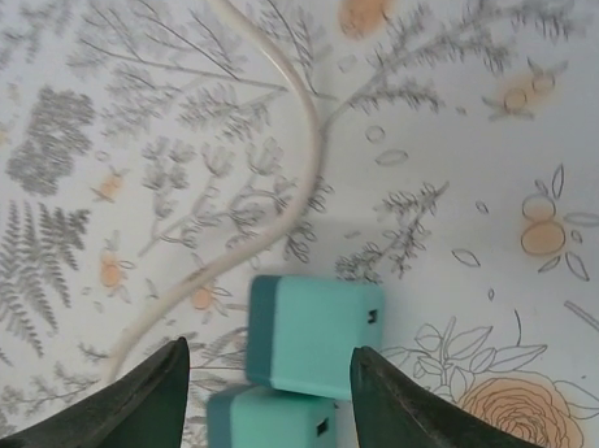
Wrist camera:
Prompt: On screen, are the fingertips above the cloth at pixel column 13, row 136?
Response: No.

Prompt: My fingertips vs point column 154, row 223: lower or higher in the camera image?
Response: In the camera image, the fingertips appear lower than point column 154, row 223.

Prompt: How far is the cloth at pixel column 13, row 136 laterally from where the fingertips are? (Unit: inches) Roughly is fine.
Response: Around 6 inches to the left.

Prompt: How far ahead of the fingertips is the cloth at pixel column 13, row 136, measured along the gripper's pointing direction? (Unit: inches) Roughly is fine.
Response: 7 inches.

